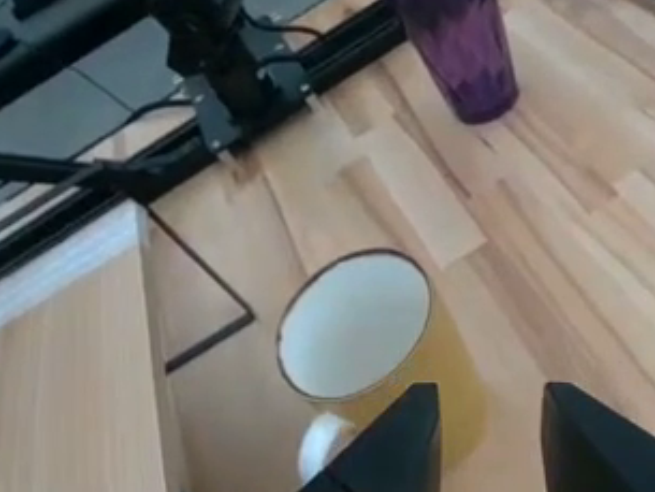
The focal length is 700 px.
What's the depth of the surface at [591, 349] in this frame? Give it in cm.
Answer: 41.7 centimeters
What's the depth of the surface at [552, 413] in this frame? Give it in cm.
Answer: 9.4 centimeters
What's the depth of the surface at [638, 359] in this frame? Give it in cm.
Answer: 39.7 centimeters
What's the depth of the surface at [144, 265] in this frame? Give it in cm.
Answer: 44.4 centimeters
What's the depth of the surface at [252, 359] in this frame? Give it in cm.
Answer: 55.8 centimeters
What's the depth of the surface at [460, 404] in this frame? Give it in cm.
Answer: 38.1 centimeters
